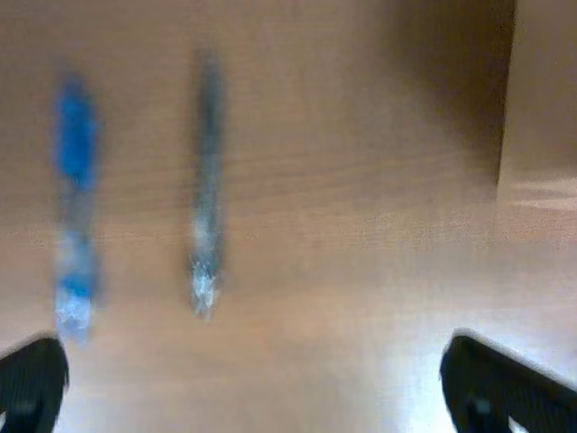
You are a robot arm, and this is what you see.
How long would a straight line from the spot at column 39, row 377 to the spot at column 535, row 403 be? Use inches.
3.7 inches

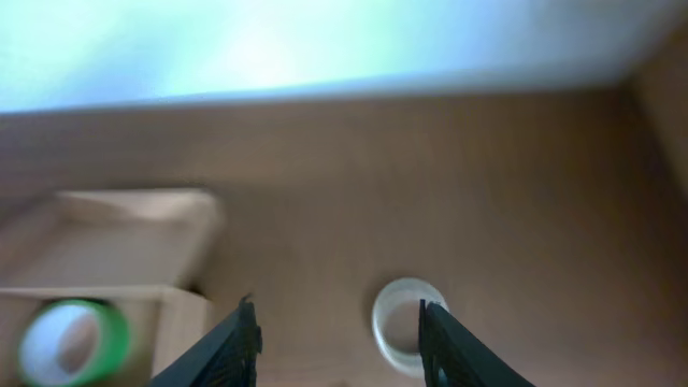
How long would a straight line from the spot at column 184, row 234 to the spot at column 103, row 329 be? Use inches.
5.3 inches

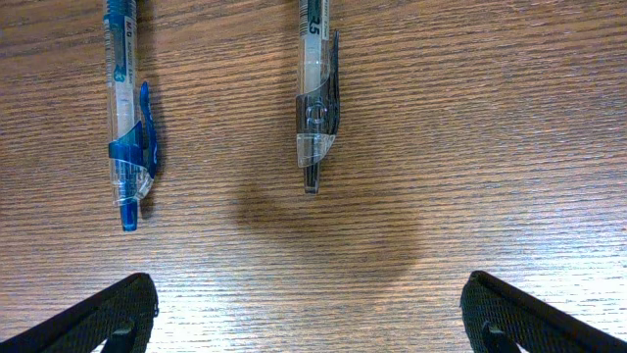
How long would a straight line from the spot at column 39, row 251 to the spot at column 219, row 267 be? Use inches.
3.1 inches

